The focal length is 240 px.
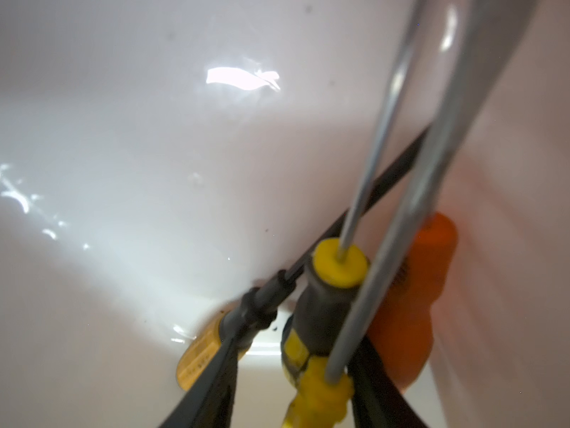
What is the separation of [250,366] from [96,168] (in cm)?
12.1

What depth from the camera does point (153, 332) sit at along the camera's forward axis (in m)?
0.137

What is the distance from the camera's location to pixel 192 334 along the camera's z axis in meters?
0.141

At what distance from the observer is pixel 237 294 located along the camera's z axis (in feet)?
0.414

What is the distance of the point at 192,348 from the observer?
13.6cm

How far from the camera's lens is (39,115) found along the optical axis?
0.079 meters

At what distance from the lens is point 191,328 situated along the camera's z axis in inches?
5.45

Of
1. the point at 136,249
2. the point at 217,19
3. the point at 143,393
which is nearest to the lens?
the point at 217,19

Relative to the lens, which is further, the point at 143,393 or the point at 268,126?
the point at 143,393

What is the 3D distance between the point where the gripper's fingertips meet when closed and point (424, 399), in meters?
0.076

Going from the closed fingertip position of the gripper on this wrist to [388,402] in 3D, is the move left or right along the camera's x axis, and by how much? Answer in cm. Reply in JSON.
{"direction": "right", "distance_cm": 2.2}

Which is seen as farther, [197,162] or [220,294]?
[220,294]

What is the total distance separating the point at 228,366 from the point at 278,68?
0.087 m

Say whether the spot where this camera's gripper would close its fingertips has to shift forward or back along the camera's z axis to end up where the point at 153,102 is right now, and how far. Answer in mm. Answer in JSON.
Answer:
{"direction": "back", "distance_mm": 20}

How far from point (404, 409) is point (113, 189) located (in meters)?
0.113

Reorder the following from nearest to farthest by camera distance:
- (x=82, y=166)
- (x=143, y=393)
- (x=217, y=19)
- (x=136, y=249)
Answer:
(x=217, y=19) → (x=82, y=166) → (x=136, y=249) → (x=143, y=393)

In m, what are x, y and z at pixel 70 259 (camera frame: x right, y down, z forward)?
(-0.091, 0.018, 0.107)

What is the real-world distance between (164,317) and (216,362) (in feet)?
0.235

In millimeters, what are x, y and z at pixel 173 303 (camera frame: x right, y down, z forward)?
(-58, 44, 130)

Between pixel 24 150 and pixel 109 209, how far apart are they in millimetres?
29

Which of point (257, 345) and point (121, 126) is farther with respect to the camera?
point (257, 345)

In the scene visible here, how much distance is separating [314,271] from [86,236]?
96mm

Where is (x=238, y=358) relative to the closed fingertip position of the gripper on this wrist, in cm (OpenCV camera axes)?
(-2.2, -0.6, -1.4)

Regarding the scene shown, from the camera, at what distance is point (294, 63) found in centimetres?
6.7

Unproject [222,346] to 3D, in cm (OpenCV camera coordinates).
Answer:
(-2.2, 4.3, 8.6)

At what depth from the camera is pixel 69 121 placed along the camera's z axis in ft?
0.263

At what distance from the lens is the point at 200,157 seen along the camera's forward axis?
8.3cm
